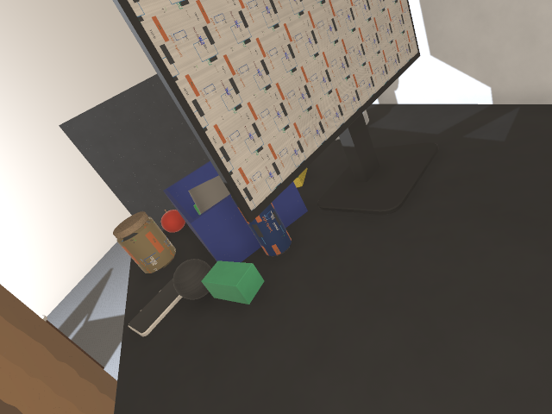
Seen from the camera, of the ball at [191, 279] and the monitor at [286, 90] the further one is the ball.
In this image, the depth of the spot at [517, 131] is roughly 529 mm.
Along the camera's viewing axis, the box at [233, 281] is 463 mm out.
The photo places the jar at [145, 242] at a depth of 658 mm.
